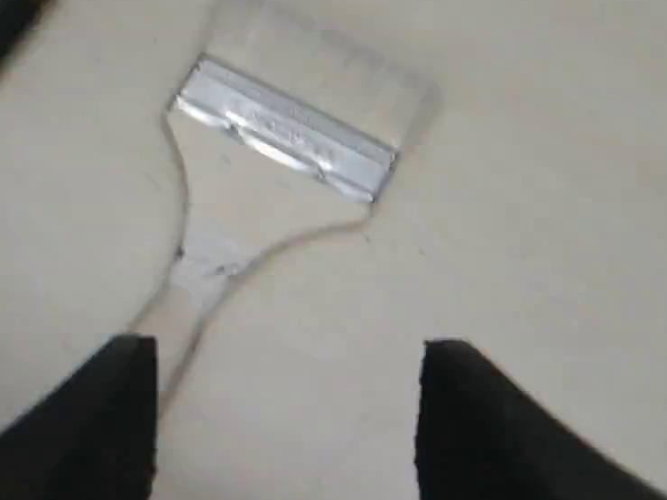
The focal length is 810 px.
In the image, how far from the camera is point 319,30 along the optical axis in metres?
0.35

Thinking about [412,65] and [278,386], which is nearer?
[278,386]

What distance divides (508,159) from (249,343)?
0.446ft

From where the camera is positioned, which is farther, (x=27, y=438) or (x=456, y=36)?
(x=456, y=36)

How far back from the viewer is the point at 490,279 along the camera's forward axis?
1.105ft

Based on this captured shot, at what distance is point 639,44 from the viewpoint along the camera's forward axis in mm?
375

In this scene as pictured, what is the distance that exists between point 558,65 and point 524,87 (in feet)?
0.06

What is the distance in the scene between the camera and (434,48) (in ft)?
1.18

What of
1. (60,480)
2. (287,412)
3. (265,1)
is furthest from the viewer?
(265,1)

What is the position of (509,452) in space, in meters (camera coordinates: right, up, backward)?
(0.018, -0.021, -0.087)

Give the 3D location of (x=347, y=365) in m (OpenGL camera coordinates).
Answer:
(0.005, -0.045, -0.319)

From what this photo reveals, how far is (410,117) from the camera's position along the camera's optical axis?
348 millimetres

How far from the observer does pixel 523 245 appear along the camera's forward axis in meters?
0.34

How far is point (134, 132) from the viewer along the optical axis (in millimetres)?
327

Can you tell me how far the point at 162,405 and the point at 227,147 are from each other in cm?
10.7

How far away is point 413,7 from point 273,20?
6.4 centimetres

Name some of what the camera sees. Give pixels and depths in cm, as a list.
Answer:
- brush (283, 132): 33.7 cm

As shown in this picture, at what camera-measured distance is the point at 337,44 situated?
1.152ft
